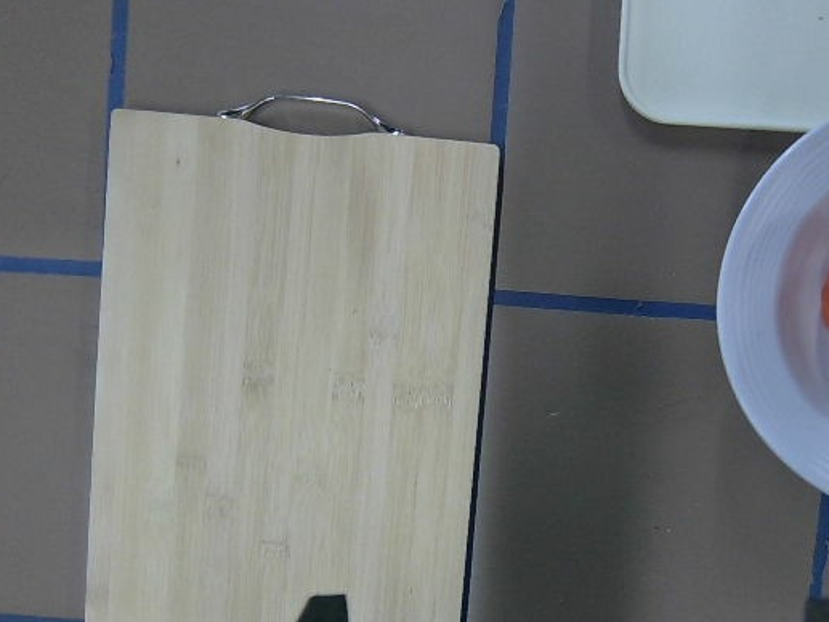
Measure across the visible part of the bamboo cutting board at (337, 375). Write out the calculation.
Actual size: about 24.6 cm
Edges: (98, 359), (484, 385)
Size in pixels = sqrt((484 - 98)^2 + (385 - 359)^2) = 387 px
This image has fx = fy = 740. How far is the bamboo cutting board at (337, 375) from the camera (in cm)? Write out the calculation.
Depth = focal length * actual size / size in pixels = 740 * 24.6 / 387 = 47.0 cm
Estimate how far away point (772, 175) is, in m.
0.397
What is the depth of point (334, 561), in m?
0.485
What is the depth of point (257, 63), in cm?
46.9
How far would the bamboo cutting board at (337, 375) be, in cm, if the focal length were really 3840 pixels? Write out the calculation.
Depth = focal length * actual size / size in pixels = 3840 * 24.6 / 387 = 244.1 cm
